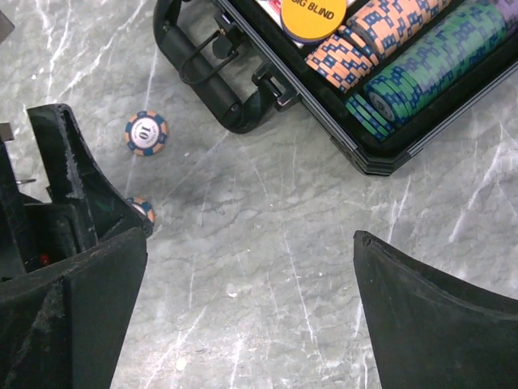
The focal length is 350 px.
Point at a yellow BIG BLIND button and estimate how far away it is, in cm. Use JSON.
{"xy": [311, 16], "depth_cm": 25.8}
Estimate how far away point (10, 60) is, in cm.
34.8
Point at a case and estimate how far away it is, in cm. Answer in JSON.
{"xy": [289, 84], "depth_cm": 24.7}
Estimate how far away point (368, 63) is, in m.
0.247
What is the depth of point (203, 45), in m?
0.284
